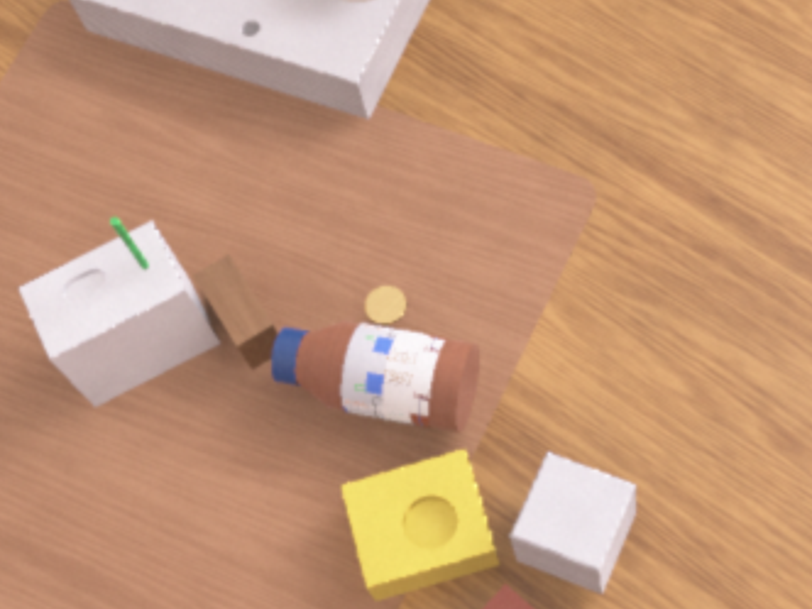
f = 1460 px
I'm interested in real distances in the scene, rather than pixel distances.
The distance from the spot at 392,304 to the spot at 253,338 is 0.081 meters.
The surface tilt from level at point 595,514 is 0°.
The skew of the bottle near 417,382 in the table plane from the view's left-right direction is 14°.
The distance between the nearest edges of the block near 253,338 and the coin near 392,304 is 0.048 meters.
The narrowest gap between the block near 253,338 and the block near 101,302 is 0.005 meters.
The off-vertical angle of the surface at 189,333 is 0°.
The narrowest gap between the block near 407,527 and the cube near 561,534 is 0.009 meters.
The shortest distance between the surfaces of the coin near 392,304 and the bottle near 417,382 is 0.019 meters.
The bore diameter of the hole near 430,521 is 0.028 meters.
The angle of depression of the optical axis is 63°.
